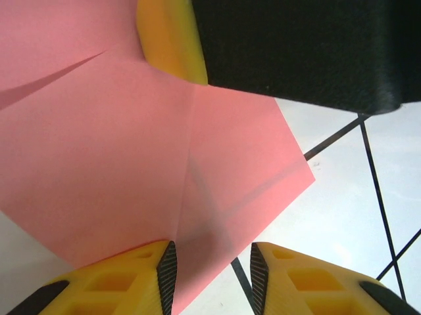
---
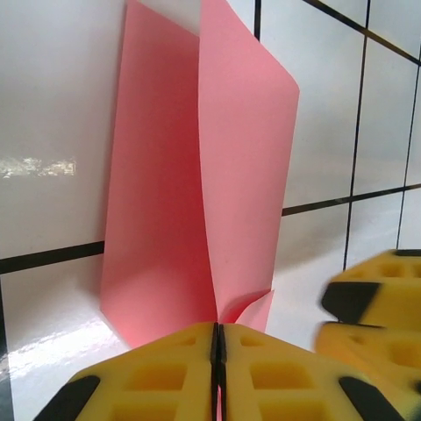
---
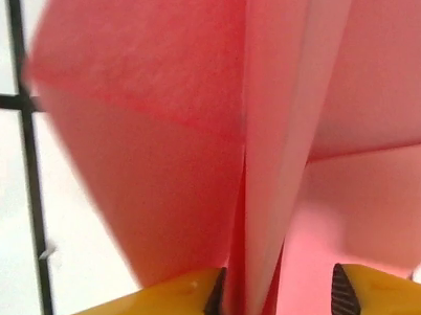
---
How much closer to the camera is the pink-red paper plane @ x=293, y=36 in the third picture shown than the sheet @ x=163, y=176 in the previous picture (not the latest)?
31 millimeters
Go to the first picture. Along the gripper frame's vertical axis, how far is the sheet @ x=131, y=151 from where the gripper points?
36 millimeters up
